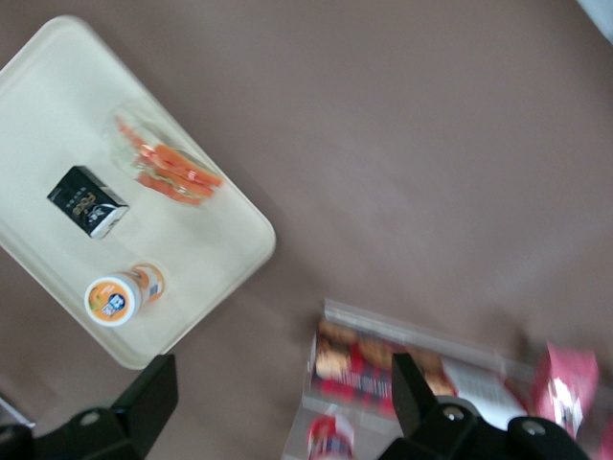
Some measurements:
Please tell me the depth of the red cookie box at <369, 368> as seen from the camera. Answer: 36.3 centimeters
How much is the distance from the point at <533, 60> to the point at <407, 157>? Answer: 18.8 centimeters
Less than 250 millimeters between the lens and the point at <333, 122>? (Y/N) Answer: N
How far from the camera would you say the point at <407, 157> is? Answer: 45.2 centimeters
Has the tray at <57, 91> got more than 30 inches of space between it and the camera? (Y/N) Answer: N
